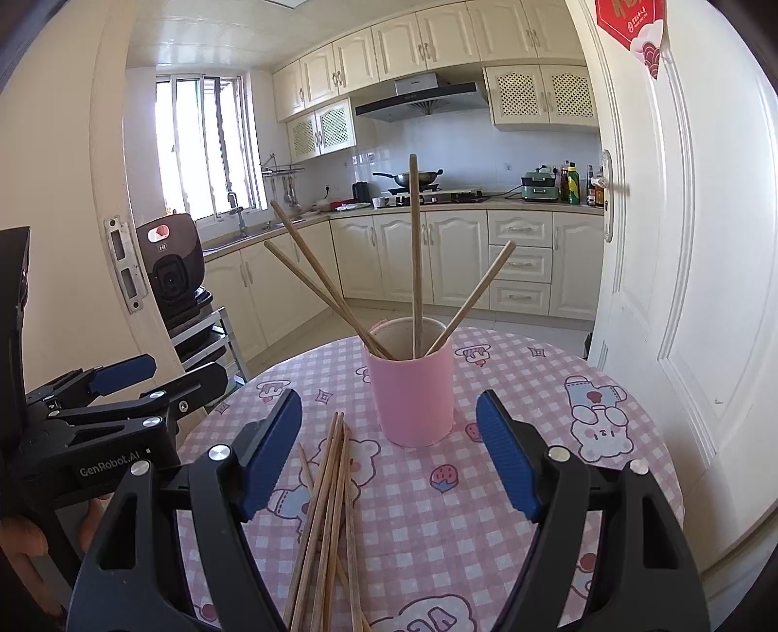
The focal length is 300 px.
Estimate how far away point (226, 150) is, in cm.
193.6
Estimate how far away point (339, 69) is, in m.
1.727
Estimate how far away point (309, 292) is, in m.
2.128
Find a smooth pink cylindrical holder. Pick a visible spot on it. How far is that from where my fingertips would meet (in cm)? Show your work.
Where the fingertips would meet: pixel (390, 399), depth ≈ 12.9 cm
Smooth pink cylindrical holder: pixel (412, 391), depth ≈ 24.9 cm
Forward = object depth − fingertip depth = 24.9 − 12.9 = 12.0 cm
Right of the fingertips ≈ 1.9 cm
Down from the fingertips ≈ 2.7 cm
Distance = √(forward² + right² + down²) = √(12.0² + 1.9² + 2.7²) = 12.4 cm
